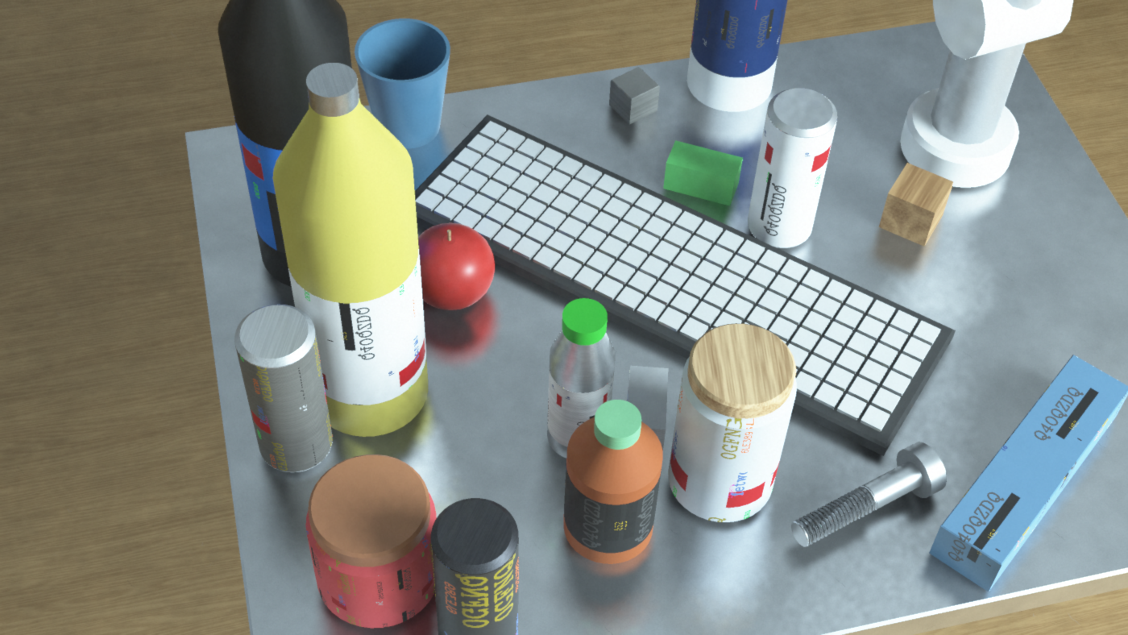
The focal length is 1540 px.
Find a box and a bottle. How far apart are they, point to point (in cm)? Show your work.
Box: at (1028, 473), depth ≈ 107.5 cm
Bottle: at (611, 484), depth ≈ 99.2 cm
Gap in the image plane ≈ 29.4 cm
Depth gap = 107.5 − 99.2 = 8.3 cm
Distance = √(gap in the image plane² + depth gap²) = √(29.4² + 8.3²) = 30.5 cm
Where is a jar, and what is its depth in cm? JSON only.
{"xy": [372, 541], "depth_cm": 96.3}
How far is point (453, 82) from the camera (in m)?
2.261
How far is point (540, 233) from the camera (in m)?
1.231
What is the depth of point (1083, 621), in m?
1.737
